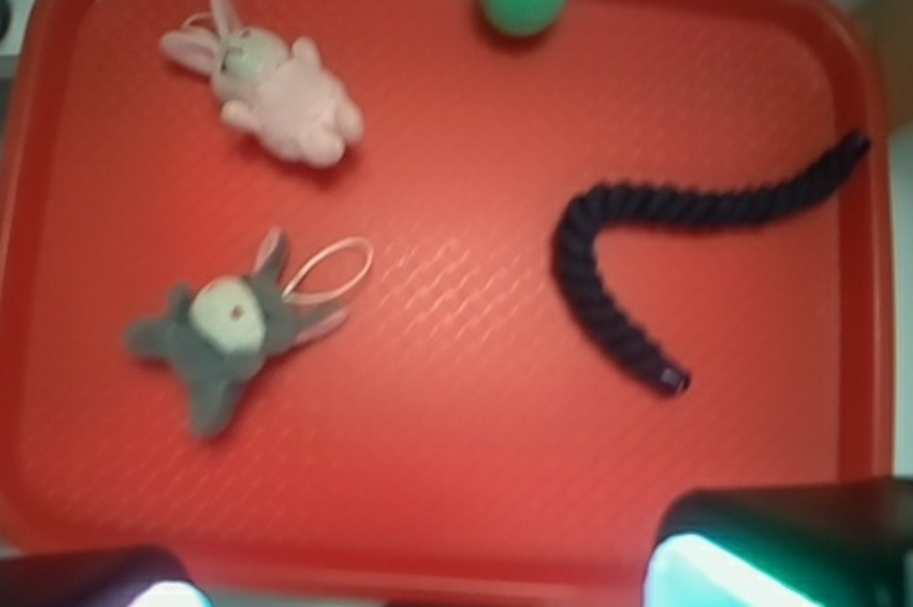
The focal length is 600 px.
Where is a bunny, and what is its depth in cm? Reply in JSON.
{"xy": [282, 99], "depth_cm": 24.3}
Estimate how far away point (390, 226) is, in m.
0.273
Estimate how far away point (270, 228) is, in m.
0.270
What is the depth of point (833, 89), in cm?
28.8
